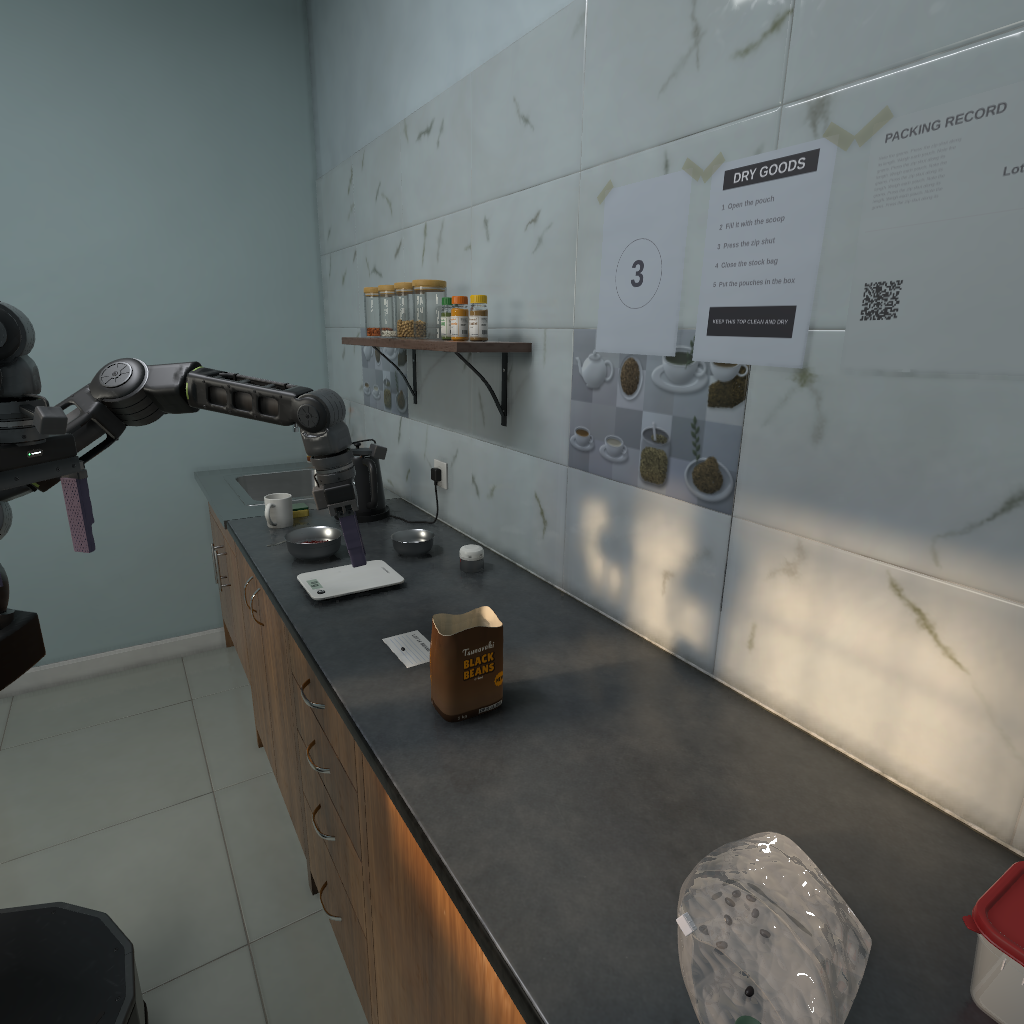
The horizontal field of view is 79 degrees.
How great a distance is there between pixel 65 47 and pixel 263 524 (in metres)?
1.795

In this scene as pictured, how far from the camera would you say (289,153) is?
8.313 ft

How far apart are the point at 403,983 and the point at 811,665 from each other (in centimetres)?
81.3

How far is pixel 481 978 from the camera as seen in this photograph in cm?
69.2

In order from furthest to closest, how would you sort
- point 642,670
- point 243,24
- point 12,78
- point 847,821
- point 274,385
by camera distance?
point 243,24
point 12,78
point 642,670
point 274,385
point 847,821

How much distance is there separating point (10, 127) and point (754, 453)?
264.2 centimetres

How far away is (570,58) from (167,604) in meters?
2.568

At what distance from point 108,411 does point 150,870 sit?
1368 millimetres

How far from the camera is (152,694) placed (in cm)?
249.3

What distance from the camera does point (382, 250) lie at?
2.106 m

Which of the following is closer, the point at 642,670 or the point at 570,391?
the point at 642,670

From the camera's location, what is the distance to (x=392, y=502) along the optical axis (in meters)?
2.209

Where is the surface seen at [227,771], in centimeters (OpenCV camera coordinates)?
(-95.7, 87.3, 206.6)

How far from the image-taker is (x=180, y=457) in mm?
2591

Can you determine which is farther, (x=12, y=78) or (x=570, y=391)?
(x=12, y=78)

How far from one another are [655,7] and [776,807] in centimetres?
124.2

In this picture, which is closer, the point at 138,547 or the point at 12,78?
the point at 12,78

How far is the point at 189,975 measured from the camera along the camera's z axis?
4.635 feet

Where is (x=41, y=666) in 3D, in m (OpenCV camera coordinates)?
(-1.913, 0.628, 2.498)

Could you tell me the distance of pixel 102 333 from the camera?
2.346 meters

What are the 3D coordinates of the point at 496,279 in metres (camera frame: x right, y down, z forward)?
(-0.039, -0.579, 1.529)

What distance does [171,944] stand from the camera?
4.867 ft

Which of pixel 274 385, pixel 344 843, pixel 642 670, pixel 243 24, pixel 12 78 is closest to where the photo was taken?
pixel 274 385
